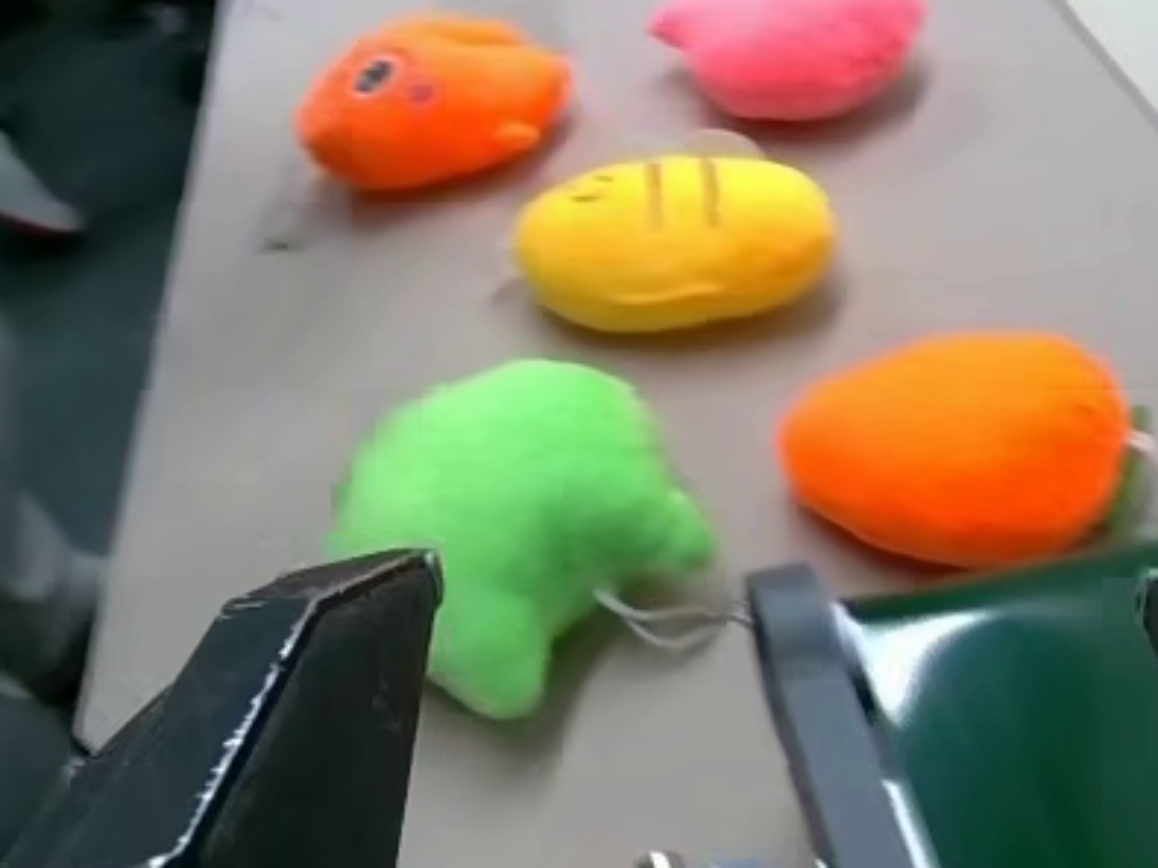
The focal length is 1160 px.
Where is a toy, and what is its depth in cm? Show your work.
Pixel: (426, 104)
Opposite edges: (296, 125), (570, 79)
Apparent size = sqrt((570 - 296)**2 + (125 - 79)**2) = 278 px
True size ~ 10.7 cm
Distance from the camera = focal length * true size / apparent size = 1160 * 10.7 / 278 = 44.6 cm
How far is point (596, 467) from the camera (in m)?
0.288
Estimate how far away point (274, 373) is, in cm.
38.4
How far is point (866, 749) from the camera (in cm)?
20.5
